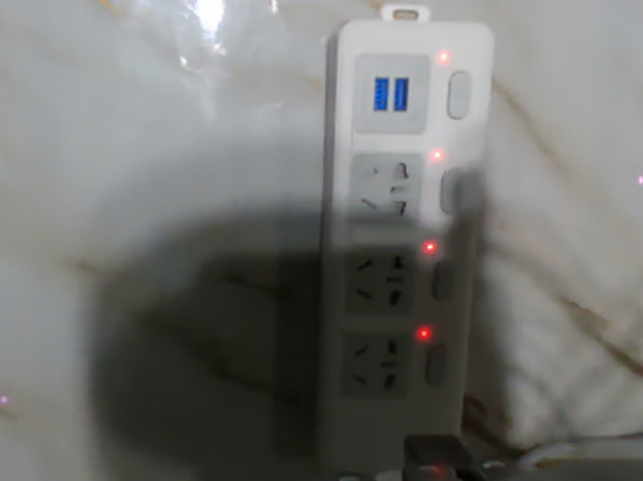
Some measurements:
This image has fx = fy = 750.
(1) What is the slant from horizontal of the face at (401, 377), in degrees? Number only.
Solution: 1
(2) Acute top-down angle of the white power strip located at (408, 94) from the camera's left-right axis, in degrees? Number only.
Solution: 88
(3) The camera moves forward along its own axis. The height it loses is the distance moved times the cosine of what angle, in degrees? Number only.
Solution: 12
